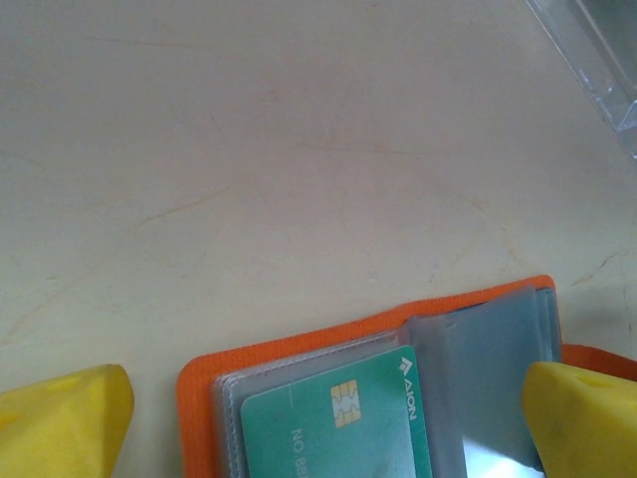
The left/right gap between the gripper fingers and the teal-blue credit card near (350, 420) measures 0.7 cm right.
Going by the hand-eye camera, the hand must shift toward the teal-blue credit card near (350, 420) down.
